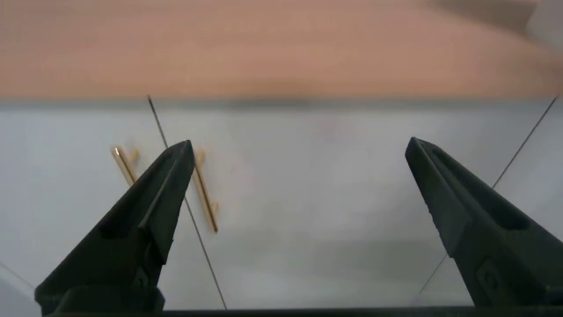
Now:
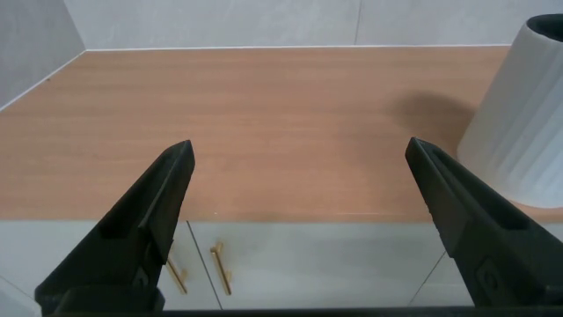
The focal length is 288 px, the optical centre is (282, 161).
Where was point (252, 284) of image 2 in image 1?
[247, 221]
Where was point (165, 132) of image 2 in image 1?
[137, 17]
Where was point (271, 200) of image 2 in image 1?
[272, 61]
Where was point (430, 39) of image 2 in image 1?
out of view
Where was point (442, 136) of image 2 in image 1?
[498, 19]
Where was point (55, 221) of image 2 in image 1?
out of view
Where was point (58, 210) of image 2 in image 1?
out of view
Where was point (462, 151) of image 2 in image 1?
[535, 21]
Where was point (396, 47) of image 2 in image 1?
out of view
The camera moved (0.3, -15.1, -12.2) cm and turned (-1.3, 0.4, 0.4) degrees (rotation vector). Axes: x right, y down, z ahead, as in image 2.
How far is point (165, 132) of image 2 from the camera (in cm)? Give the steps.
In image 1: (137, 17)
Lens distortion: small
Corrected for the turn = (137, 17) rotated by (1.3, -0.4, -0.4) degrees = (132, 9)
Disparity in y = 9 - 132 = -123 px
Pixels from centre = 9 - 161 = -152 px
Depth = (focal length * move down - pixels from centre * move ahead) / disparity = (288 * (-15.1) - (-152) * (-12.2)) / (-123) = (-4348.8 - 1854.4) / (-123) = -6203.2 / (-123) = 50.4 cm
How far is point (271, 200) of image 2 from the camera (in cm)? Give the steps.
In image 1: (272, 61)
Lens distortion: small
Corrected for the turn = (272, 61) rotated by (1.3, -0.4, -0.4) degrees = (269, 54)
Disparity in y = 54 - 200 = -146 px
Pixels from centre = 54 - 161 = -107 px
Depth = (focal length * move down - pixels from centre * move ahead) / disparity = (288 * (-15.1) - (-107) * (-12.2)) / (-146) = (-4348.8 - 1305.4) / (-146) = -5654.2 / (-146) = 38.7 cm
